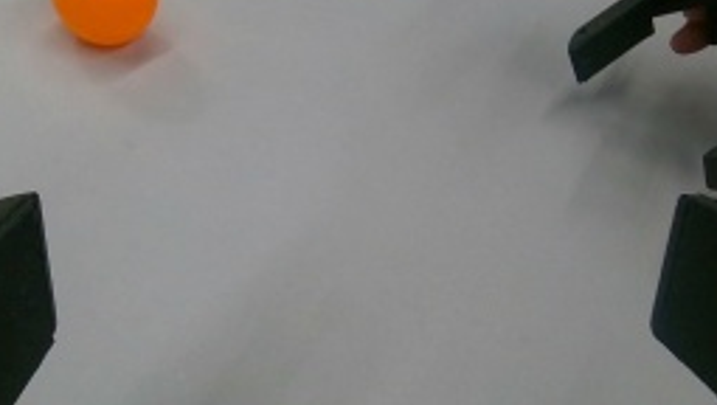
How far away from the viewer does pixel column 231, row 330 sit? Roughly 176 millimeters.
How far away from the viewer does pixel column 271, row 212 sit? Roughly 209 millimeters.
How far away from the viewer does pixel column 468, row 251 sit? Roughly 225 millimeters.
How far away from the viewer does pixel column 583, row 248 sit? Roughly 244 millimeters.
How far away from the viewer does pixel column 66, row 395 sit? Roughly 150 millimeters.
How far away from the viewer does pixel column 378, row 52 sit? Roughly 289 millimeters.
